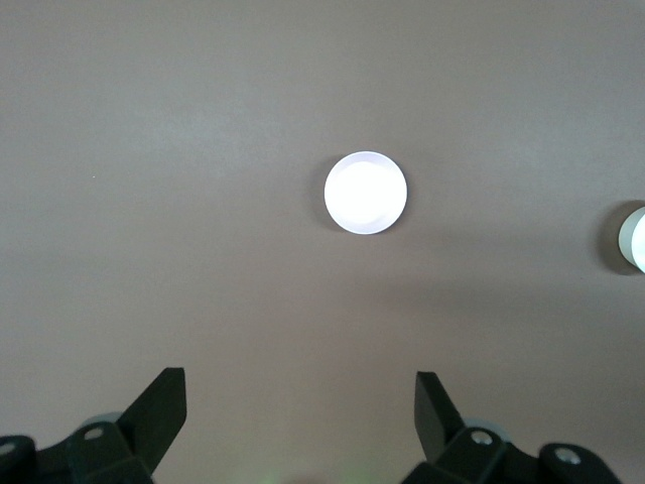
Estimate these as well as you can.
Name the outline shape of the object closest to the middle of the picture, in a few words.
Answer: A circle.
Where along the depth axis is the point at pixel (365, 193), counting from the camera in millimetres? Use a full sentence.
Answer: The z-distance from the camera to the point at pixel (365, 193) is 609 mm.
Calculate the distance from the surface at (94, 161) to the surface at (606, 378). (in millimetres) Use a full sentence.
Answer: Between the surface at (94, 161) and the surface at (606, 378), the distance is 898 mm.
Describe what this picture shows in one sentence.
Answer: Two black gripper fingers reach in from the bottom edge towards a plain greyish surface with two bright white round objects, one near the middle and one cut off at the right edge.
Find the distance between the point at pixel (365, 193) and the surface at (101, 409). (in millimetres) Use a full sentence.
Answer: A straight line from the point at pixel (365, 193) to the surface at (101, 409) would be 595 mm long.
Depth estimate for the surface at (34, 431), please. (in millimetres) Use a full sentence.
Answer: In this image, the depth of the surface at (34, 431) is roughly 696 mm.
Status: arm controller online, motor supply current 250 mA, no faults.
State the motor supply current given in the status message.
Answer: The motor supply current is 250 mA.
